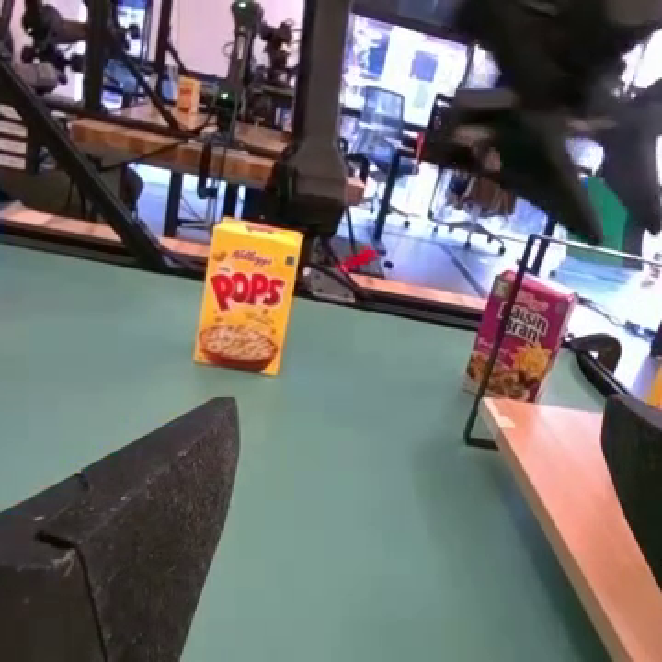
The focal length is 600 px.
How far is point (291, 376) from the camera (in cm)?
59.9
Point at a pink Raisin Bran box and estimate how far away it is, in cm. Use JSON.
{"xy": [543, 306], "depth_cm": 58.0}
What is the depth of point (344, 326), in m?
0.759
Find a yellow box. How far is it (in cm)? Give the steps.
Position in the image: (254, 258)
Edges: (234, 367), (259, 225)
Size in pixels = sqrt((259 - 234)**2 + (367 - 225)**2) = 144 px
Actual size ~ 13.9 cm
Depth = focal length * actual size / size in pixels = 600 * 13.9 / 144 = 57.9 cm
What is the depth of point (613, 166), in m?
0.386
